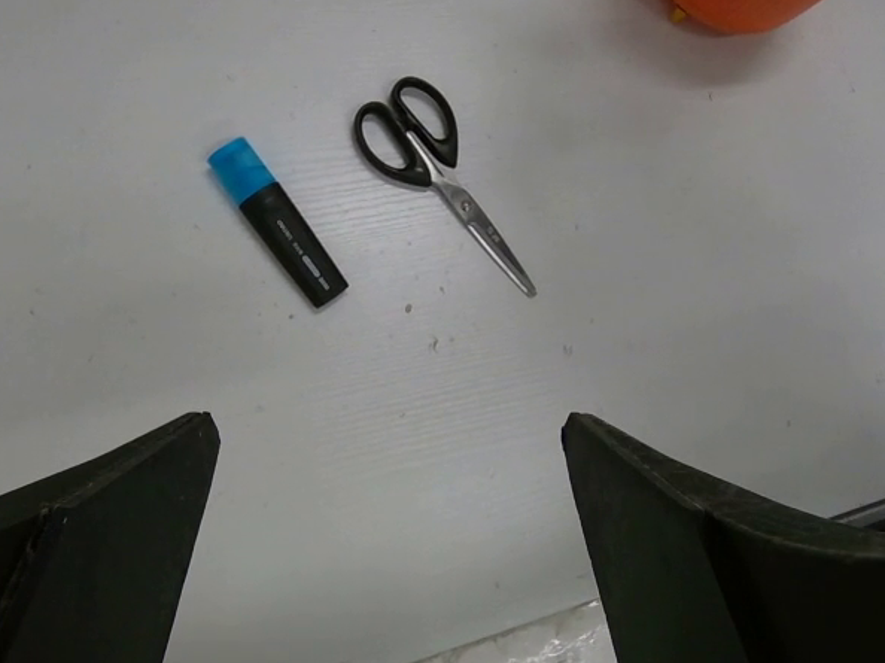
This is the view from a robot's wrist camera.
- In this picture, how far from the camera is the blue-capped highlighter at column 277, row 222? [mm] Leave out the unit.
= 327
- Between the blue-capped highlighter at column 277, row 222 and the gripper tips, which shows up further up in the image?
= the blue-capped highlighter at column 277, row 222
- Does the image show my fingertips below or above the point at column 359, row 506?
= above
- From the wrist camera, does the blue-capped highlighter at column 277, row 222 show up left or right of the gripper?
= left
